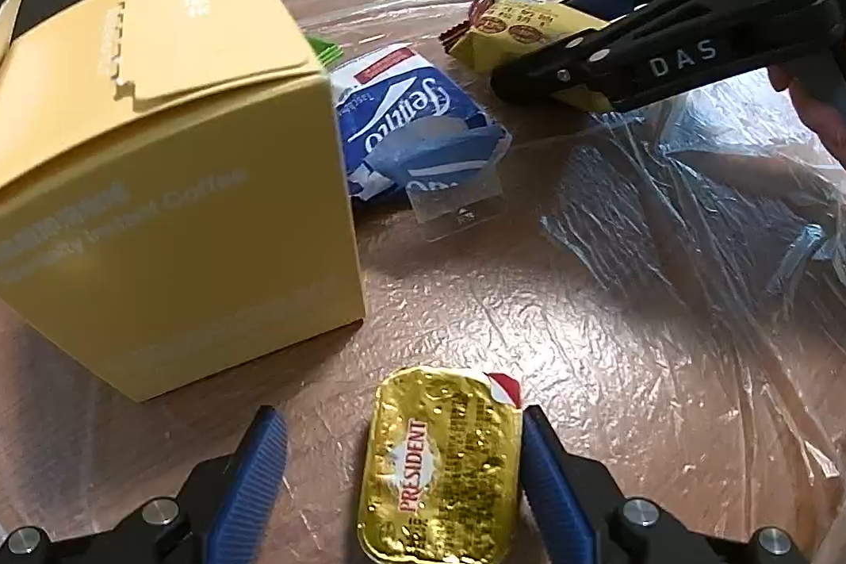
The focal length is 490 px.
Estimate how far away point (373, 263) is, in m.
0.150
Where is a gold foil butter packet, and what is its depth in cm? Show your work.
Location: (443, 444)
Edges: (365, 463), (517, 478)
Apparent size = √((517 - 365)² + (478 - 463)²) = 153 px
Physical size ≈ 3.4 cm
Distance from the camera = focal length × physical size / apparent size = 490 × 3.4 / 153 = 10.9 cm
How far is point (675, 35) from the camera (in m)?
0.103
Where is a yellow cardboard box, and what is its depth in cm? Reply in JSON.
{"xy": [144, 169], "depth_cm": 6.7}
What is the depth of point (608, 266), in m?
0.148
